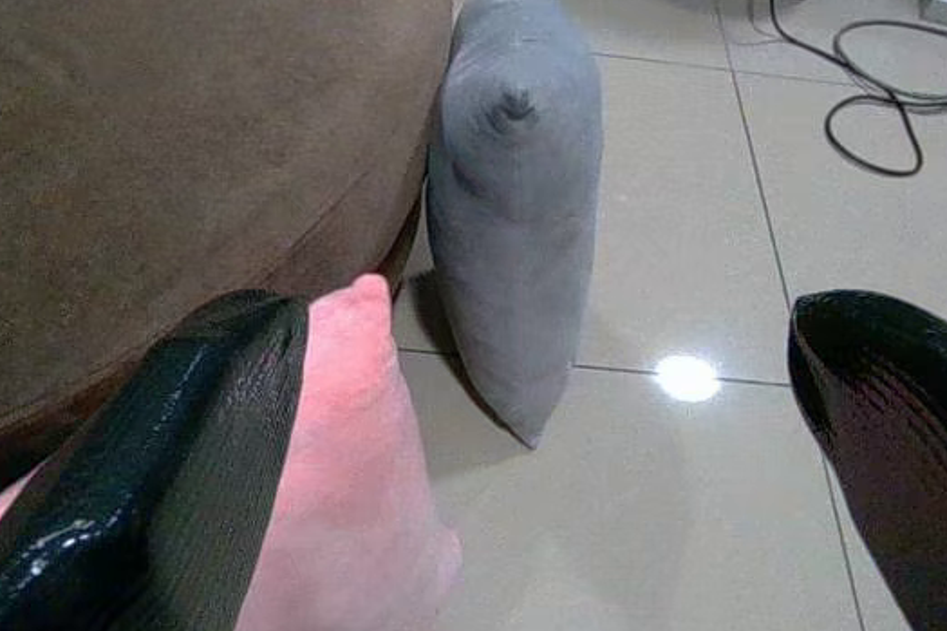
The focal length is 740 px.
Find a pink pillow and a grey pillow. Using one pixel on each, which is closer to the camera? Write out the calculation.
Pink pillow: pixel (340, 494), depth ≈ 40.8 cm
Grey pillow: pixel (514, 187), depth ≈ 53.9 cm
Comparison: 40.8 < 53.9
Closer: pink pillow
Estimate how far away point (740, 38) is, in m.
1.179
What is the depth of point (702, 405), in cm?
78.5
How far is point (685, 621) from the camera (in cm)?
65.6
